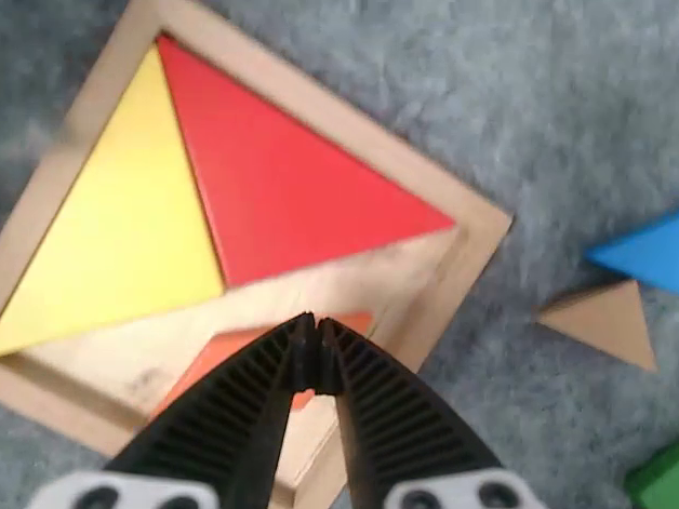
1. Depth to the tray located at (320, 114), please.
Maybe 5.5 inches.
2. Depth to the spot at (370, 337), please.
Maybe 6.2 inches.
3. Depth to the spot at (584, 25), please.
Maybe 5.9 inches.
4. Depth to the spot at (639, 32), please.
Maybe 6.0 inches.
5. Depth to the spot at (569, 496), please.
Maybe 7.0 inches.
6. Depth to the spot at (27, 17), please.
Maybe 5.3 inches.
